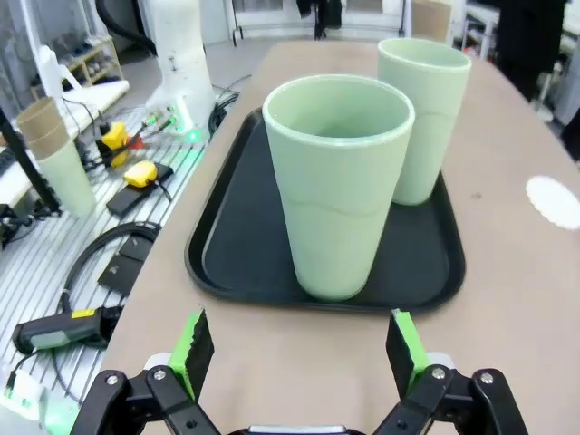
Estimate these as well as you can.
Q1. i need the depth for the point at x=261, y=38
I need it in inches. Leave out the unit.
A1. 143.8

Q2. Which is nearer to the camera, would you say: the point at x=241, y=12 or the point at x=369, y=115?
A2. point at x=369, y=115

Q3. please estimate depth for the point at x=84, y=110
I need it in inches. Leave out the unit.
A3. 31.8

